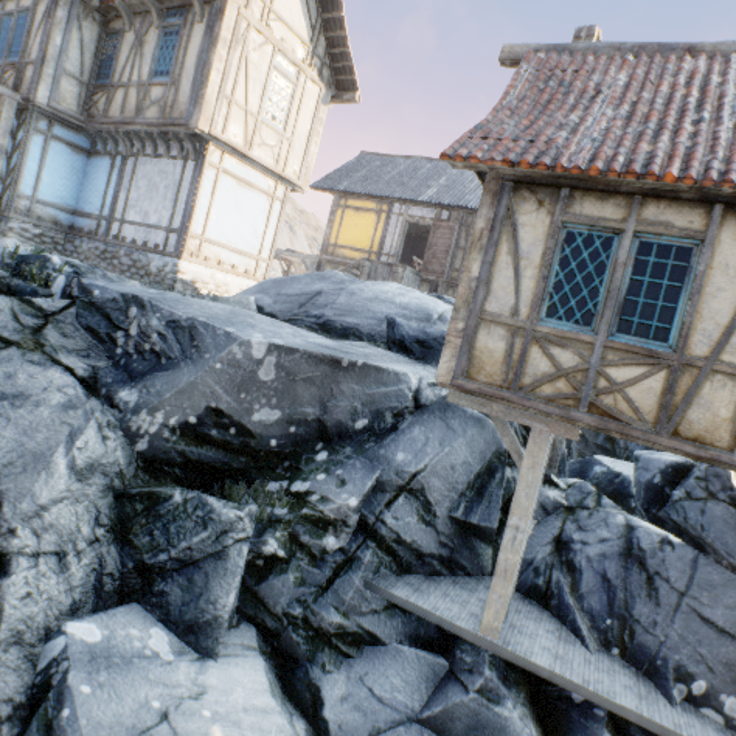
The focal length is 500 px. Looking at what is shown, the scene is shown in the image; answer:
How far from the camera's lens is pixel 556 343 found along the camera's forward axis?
20.3ft

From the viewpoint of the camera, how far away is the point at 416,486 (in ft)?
25.0

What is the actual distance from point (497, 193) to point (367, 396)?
3521 mm

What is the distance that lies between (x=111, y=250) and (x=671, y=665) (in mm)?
14319

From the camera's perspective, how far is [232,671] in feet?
21.1

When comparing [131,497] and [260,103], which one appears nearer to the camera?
[131,497]

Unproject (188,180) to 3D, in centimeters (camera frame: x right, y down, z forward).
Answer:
(-433, -458, 1208)

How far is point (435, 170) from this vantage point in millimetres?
21765

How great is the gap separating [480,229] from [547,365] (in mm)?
2078

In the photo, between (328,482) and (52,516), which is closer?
(52,516)

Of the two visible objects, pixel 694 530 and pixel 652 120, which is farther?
pixel 694 530

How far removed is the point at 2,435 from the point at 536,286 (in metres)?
6.54

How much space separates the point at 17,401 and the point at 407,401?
201 inches

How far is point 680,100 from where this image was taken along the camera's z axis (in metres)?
6.48

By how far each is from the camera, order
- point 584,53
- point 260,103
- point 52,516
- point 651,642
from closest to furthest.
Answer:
point 52,516 → point 651,642 → point 584,53 → point 260,103

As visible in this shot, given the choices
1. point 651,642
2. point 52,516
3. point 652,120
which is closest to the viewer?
point 52,516

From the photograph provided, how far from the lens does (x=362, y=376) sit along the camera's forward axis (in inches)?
299

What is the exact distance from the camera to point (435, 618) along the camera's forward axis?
6.91 meters

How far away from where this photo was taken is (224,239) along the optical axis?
510 inches

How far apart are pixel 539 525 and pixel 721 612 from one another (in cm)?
288

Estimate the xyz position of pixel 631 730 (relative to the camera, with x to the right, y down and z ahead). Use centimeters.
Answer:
(321, 438, 613)

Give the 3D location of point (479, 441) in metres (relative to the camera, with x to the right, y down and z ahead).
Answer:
(1.84, 1.19, 8.13)

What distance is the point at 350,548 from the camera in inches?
294
